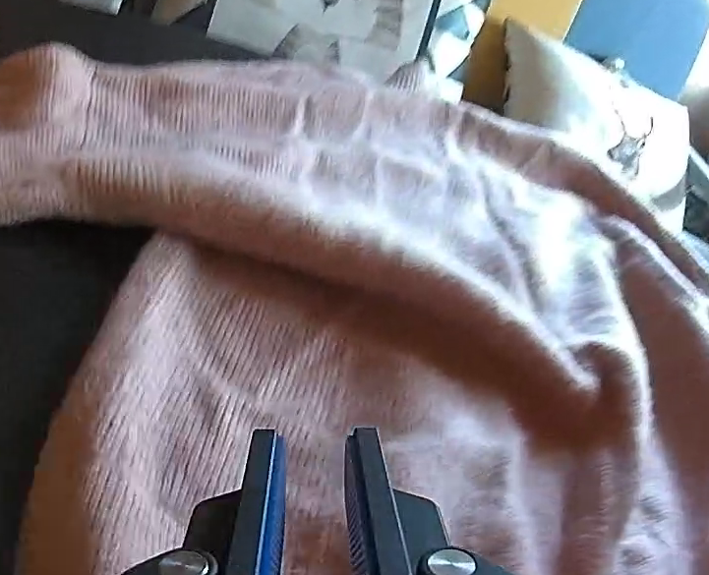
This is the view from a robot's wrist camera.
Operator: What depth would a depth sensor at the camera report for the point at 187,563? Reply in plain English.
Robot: 0.075 m from the camera.
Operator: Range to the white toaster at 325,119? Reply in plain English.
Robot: I can't answer that: there isn't a white toaster in the photo.
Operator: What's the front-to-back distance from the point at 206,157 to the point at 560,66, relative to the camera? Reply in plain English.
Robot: About 0.654 m.
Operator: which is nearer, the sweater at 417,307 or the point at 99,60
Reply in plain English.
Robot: The sweater at 417,307, it seems.
